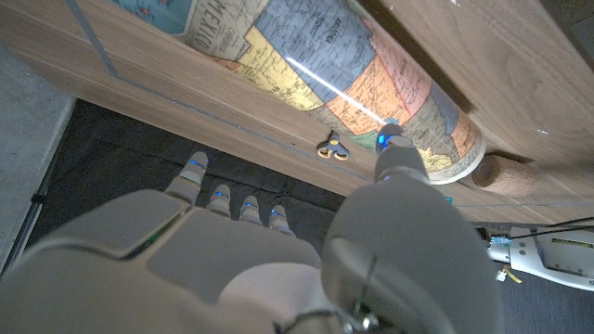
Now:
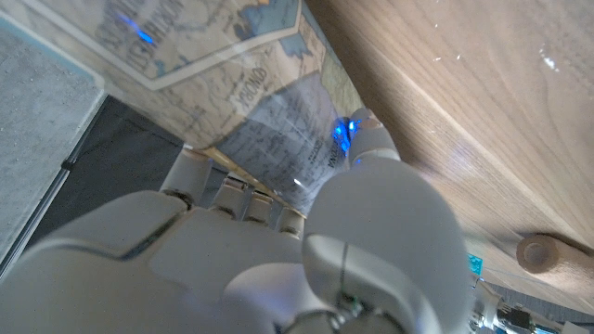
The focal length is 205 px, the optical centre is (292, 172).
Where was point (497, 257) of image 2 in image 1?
[463, 191]
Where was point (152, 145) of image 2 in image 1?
[128, 160]
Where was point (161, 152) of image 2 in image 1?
[139, 166]
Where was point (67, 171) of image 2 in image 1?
[39, 205]
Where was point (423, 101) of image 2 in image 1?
hidden
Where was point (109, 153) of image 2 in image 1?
[84, 177]
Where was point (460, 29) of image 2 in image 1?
out of view
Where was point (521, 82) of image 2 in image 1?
[438, 20]
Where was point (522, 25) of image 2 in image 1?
out of view
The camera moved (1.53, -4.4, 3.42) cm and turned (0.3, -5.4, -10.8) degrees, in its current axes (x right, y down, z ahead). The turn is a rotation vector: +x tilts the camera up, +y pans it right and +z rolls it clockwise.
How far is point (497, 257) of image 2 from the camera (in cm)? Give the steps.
Match in image 1: (463, 191)
Lens distortion: small, but non-square pixels can throw off triangulation
Depth: about 50.1 cm
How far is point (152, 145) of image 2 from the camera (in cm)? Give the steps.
Match in image 1: (128, 160)
Lens distortion: small
With the camera's turn undone = (128, 160) rotated by (-0.3, 5.4, 10.8) degrees = (162, 135)
Shift in x = 162 - 152 = 10 px
Pixels from centre = 162 - 292 = -130 px
Depth = (focal length * move right - pixels from centre * move ahead) / shift = (205 * 1.53 - (-130) * 3.42) / 10 = (313.65 - (-444.6)) / 10 = 758.25 / 10 = 75.8 cm
